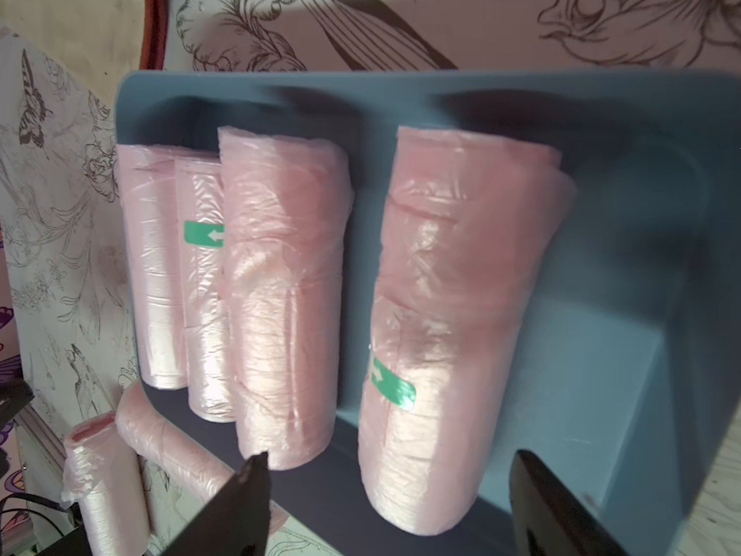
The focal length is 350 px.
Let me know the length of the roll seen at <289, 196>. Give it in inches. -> 5.3 in
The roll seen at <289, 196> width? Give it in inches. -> 1.8 in
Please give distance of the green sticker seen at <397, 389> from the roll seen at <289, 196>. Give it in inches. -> 2.9 in
